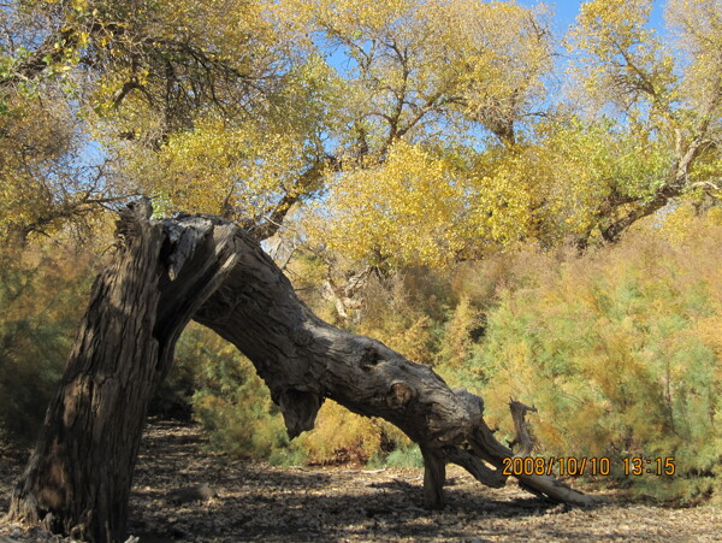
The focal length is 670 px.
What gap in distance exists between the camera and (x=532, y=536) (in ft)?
17.2

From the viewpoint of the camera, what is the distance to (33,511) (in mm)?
3916

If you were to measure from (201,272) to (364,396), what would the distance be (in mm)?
1754

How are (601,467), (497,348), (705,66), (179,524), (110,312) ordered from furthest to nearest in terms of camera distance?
(705,66), (497,348), (601,467), (179,524), (110,312)

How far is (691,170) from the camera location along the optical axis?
16.3 m

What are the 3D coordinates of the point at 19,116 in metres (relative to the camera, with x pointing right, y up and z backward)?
(-4.39, 2.00, -8.61)

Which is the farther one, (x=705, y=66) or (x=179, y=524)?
(x=705, y=66)

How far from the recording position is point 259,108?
33.0 feet

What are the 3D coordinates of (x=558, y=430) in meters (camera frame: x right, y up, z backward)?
(2.19, -1.76, -7.40)

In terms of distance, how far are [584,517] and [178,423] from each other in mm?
7648

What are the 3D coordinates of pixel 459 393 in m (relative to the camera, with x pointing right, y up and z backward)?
(0.86, -1.06, -5.84)

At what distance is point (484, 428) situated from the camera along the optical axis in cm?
602

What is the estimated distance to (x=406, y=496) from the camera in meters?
6.61

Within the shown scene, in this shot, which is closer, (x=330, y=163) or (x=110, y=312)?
(x=110, y=312)

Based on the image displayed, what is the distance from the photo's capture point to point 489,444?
6.07 metres

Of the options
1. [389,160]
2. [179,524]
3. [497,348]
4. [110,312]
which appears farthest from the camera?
[389,160]

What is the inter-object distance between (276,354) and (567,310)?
4463 mm

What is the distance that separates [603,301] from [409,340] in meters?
2.74

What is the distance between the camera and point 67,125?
1037 cm

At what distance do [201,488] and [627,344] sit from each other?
14.7 ft

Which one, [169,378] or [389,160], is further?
[389,160]

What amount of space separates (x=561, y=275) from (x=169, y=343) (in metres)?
7.81

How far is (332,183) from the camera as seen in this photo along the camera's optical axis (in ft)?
43.0
